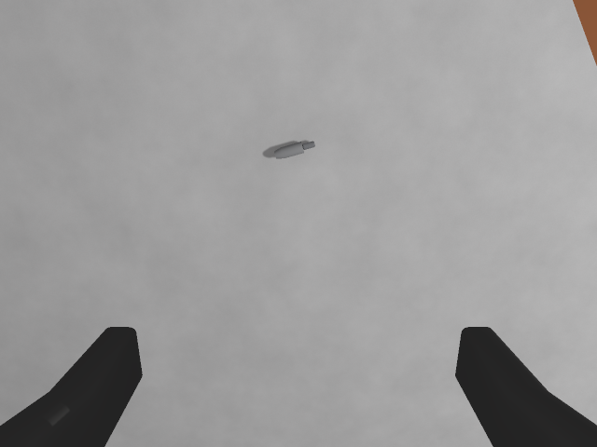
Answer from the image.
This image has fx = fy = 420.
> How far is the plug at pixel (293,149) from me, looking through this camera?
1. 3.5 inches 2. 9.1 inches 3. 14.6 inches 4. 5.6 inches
3
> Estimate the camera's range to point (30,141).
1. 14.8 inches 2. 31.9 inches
1
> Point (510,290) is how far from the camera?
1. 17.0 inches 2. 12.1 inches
1
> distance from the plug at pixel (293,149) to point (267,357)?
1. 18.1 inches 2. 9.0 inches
2
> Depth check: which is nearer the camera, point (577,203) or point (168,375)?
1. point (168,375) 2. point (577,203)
2
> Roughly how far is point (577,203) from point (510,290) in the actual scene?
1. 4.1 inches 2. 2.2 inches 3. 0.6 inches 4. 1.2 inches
1
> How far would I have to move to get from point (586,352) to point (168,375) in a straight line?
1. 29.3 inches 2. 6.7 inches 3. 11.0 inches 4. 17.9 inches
4
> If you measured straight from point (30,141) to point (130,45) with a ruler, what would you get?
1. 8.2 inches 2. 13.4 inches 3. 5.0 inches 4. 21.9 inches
3
